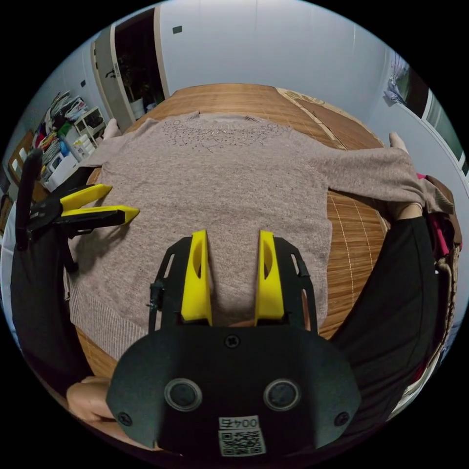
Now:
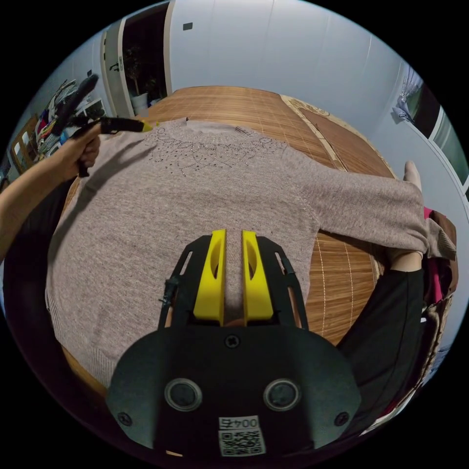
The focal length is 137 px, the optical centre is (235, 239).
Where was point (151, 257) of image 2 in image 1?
[192, 212]
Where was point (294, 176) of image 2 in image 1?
[301, 151]
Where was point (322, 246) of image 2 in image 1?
[334, 200]
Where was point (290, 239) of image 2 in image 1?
[307, 194]
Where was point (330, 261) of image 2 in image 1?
[343, 211]
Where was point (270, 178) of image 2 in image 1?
[283, 152]
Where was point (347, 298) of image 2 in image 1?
[363, 242]
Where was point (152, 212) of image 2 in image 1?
[187, 180]
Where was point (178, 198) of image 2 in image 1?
[209, 168]
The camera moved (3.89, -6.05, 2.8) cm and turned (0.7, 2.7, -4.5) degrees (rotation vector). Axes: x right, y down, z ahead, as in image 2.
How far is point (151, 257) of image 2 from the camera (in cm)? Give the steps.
Match in image 1: (192, 212)
Lens distortion: too large to triangulate
Estimated depth ≈ 14.7 cm
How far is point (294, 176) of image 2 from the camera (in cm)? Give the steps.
Match in image 1: (301, 151)
Lens distortion: too large to triangulate
Estimated depth ≈ 21.8 cm
